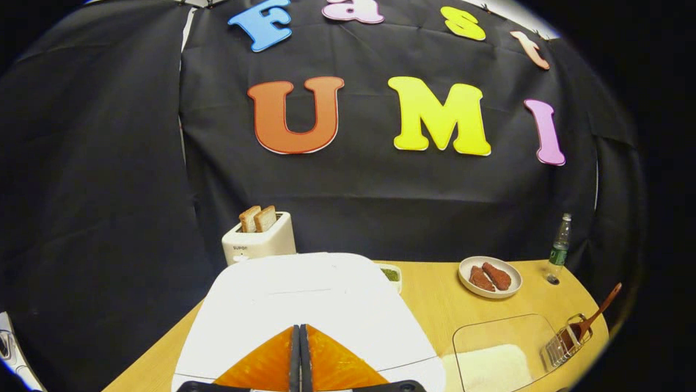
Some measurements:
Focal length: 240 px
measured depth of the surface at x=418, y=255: 732 millimetres.
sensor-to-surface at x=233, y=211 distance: 738 millimetres.
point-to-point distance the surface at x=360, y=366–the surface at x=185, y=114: 909 millimetres.
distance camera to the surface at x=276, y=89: 660 millimetres.
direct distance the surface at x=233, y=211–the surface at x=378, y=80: 693 millimetres.
